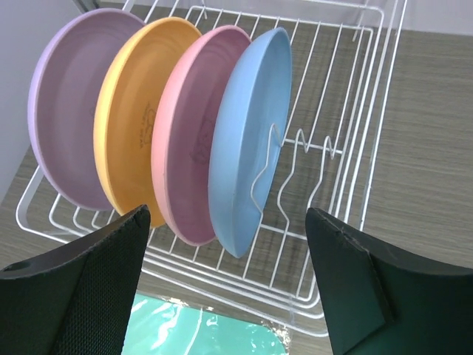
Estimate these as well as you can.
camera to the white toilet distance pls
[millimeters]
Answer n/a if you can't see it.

n/a

